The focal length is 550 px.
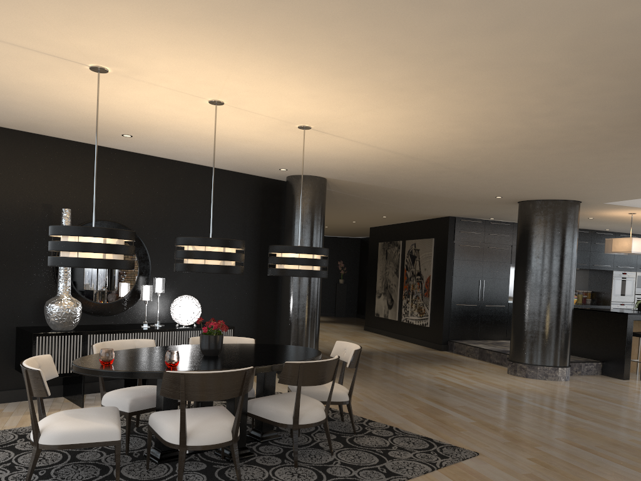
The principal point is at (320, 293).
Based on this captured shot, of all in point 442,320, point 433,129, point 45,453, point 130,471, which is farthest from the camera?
point 442,320

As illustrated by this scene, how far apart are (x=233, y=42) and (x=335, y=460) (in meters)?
3.00

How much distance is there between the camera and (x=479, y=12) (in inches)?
104

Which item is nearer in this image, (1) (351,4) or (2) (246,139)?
(1) (351,4)

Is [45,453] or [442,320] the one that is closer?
[45,453]

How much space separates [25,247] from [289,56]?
377 cm

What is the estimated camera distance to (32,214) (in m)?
5.64

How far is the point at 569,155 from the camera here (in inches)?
214

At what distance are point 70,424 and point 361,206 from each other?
767 cm

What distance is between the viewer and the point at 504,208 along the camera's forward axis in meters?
9.57

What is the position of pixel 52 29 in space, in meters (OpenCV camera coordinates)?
(-1.49, -1.47, 3.08)

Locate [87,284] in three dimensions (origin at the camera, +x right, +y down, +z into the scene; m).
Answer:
(-2.54, -0.10, 6.03)

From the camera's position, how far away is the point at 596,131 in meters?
4.57

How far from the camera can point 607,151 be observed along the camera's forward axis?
17.2 ft

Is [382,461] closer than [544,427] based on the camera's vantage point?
Yes

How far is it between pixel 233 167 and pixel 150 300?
1.96m

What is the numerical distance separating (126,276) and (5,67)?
2.92 meters

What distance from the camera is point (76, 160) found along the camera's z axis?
19.3 feet

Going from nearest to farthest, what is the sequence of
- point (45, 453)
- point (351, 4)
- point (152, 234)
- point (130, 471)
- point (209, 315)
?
1. point (351, 4)
2. point (130, 471)
3. point (45, 453)
4. point (152, 234)
5. point (209, 315)

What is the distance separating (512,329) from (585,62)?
6107 millimetres

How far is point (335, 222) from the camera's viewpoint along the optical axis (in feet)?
44.6

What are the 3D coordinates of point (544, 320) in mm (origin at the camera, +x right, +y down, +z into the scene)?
(3401, 408, 8398)

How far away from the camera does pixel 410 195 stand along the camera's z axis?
28.3ft
